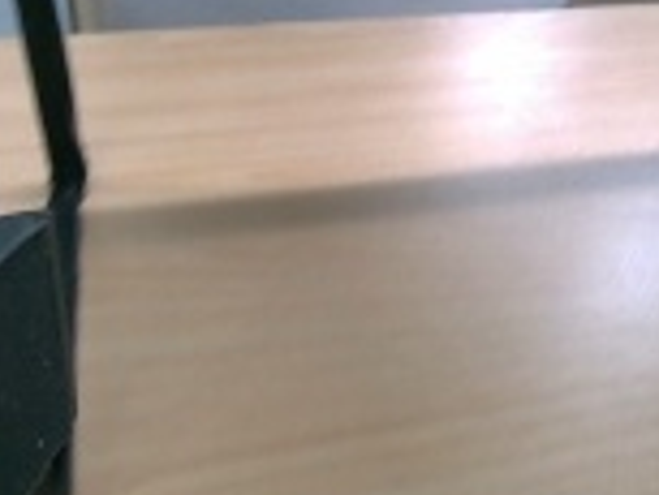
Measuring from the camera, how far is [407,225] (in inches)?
15.48

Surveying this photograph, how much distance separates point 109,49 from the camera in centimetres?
56.4

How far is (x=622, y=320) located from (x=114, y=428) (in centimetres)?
17.9

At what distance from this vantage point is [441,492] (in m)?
0.27

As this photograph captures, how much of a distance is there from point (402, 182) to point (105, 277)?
0.14 meters

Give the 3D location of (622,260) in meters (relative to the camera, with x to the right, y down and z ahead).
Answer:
(0.120, 0.005, 0.373)

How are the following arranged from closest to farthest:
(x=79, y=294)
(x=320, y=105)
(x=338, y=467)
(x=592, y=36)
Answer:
(x=338, y=467), (x=79, y=294), (x=320, y=105), (x=592, y=36)

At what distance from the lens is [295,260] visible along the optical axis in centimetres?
37.2

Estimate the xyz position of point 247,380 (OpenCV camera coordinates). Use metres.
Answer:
(-0.026, 0.043, 0.313)

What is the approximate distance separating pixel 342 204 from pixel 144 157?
0.10 metres

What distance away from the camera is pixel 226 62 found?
549 millimetres

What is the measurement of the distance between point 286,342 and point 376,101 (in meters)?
0.21

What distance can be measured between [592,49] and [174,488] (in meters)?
0.42

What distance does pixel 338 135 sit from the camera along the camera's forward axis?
46.8cm

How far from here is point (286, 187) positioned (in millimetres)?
421

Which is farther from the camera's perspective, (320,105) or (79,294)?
(320,105)

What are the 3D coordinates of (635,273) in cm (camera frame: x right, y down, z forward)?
(12.2, 1.0, 36.5)

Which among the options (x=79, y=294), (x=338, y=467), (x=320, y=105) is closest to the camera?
(x=338, y=467)

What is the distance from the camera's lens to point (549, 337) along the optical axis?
12.97 inches

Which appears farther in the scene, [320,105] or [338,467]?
[320,105]

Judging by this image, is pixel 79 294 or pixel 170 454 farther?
pixel 79 294

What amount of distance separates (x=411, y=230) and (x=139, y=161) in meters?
0.14

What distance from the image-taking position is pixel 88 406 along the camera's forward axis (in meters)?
0.31
